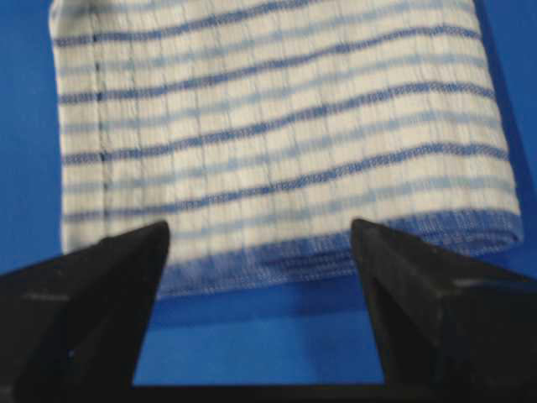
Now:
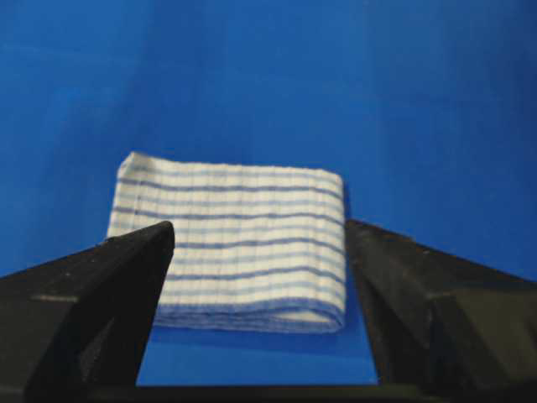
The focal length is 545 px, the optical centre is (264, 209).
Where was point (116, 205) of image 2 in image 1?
[61, 91]
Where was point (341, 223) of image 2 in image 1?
[478, 36]
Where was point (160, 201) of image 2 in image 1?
[136, 64]
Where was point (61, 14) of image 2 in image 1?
out of view
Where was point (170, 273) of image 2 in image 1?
[185, 197]
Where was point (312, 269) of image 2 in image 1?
[448, 147]
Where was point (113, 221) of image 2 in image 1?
[64, 123]
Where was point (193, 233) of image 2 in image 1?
[207, 114]
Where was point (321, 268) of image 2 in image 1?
[464, 138]
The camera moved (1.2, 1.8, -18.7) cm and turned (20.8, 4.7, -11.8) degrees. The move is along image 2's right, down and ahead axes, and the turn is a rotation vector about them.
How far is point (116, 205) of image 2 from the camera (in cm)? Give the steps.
Same point in image 1: (61, 91)
Lens distortion: small
Corrected for the turn = (61, 91) rotated by (-20.8, -4.7, 11.8) degrees = (23, 245)
Shift in x = 23 - 116 = -93 px
Pixels from centre = 23 - 264 = -241 px
Depth = (focal length * move right - pixels from centre * move ahead) / shift = (545 * 1.2 - (-241) * (-18.7)) / (-93) = (654 - 4506.7) / (-93) = -3852.7 / (-93) = 41.4 cm
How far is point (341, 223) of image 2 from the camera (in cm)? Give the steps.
Same point in image 1: (478, 36)
Lens distortion: small
Corrected for the turn = (478, 36) rotated by (-20.8, -4.7, 11.8) degrees = (431, 280)
Shift in x = 431 - 341 = 90 px
Pixels from centre = 431 - 264 = 167 px
Depth = (focal length * move right - pixels from centre * move ahead) / shift = (545 * 1.2 - 167 * (-18.7)) / 90 = (654 - (-3122.9)) / 90 = 3776.9 / 90 = 42.0 cm
